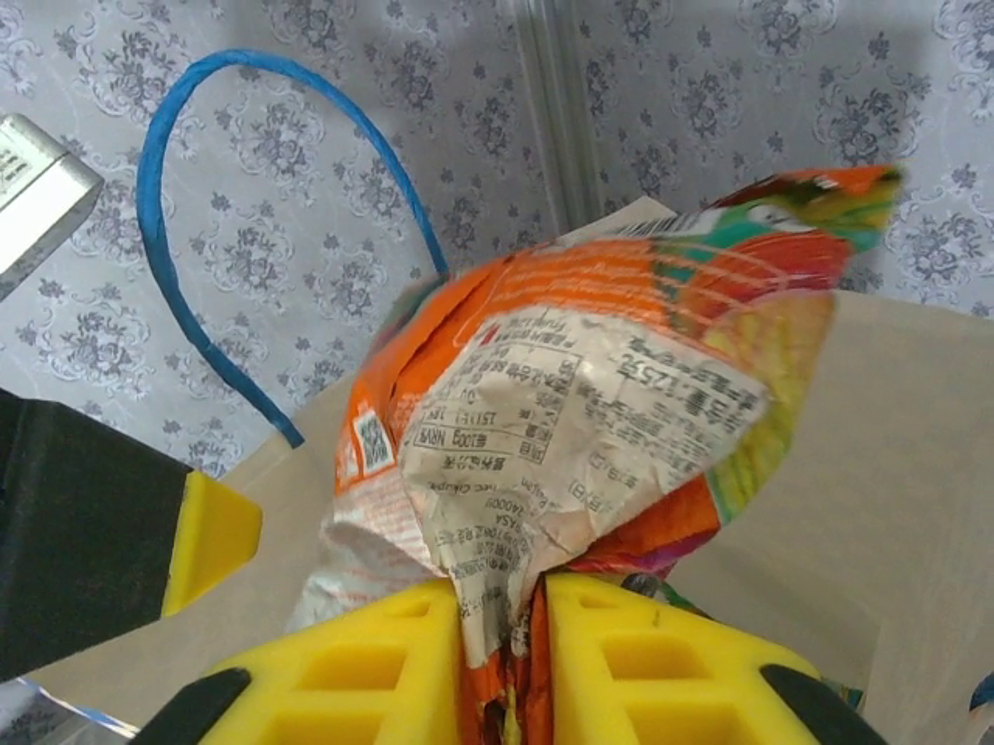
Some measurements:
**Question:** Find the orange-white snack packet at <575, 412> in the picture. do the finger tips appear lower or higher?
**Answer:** lower

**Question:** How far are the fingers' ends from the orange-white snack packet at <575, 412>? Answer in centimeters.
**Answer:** 3.3

